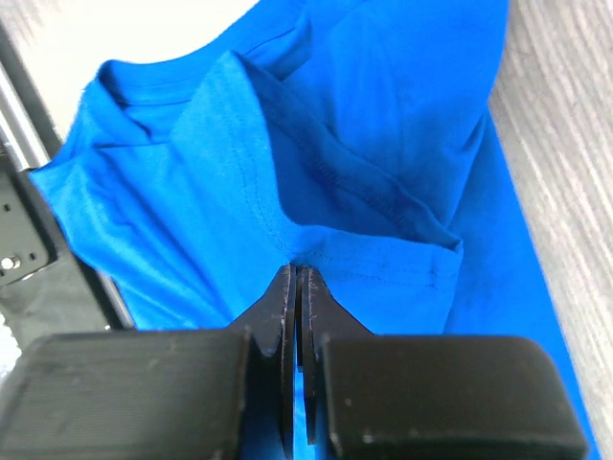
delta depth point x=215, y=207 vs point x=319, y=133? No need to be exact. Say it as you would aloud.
three centimetres
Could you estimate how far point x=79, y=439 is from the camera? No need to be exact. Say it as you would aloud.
three centimetres
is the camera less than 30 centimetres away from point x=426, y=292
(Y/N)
Y
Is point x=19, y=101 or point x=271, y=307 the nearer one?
point x=271, y=307
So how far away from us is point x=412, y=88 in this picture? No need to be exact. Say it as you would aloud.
seventeen centimetres
